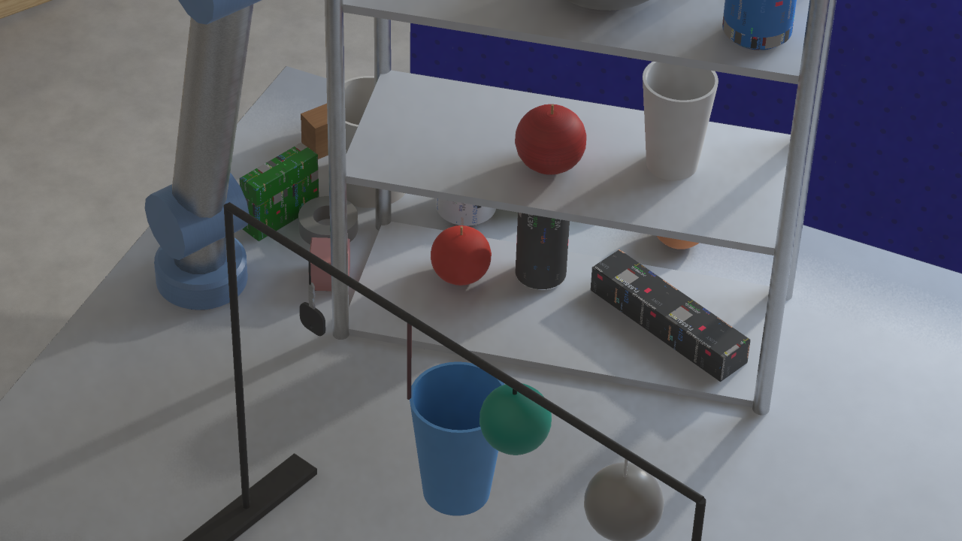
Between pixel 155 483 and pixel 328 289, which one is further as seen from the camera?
pixel 328 289

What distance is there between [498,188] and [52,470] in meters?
0.50

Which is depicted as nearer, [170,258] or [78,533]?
[78,533]

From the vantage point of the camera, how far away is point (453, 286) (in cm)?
252.8

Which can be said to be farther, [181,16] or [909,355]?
[181,16]

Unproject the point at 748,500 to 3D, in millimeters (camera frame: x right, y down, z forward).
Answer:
(254, 219, 2330)

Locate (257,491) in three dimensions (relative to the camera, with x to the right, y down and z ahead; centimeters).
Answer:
(-21.1, 20.8, 230.8)

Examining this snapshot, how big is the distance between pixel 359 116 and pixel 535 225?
291mm

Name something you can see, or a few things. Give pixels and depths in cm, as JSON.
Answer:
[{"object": "ball", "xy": [623, 503], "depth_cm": 185.2}, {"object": "box", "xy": [280, 188], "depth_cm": 256.5}]

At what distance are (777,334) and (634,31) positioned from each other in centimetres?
34.9

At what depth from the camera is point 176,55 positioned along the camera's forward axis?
408.5 centimetres

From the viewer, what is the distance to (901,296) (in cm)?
254.6

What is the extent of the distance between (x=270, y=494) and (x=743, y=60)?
23.71 inches

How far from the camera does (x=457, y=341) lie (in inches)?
97.17

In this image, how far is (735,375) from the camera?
244.2 cm

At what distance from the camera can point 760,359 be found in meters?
2.37

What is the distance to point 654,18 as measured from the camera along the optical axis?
86.58 inches

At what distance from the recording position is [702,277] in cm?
254.7
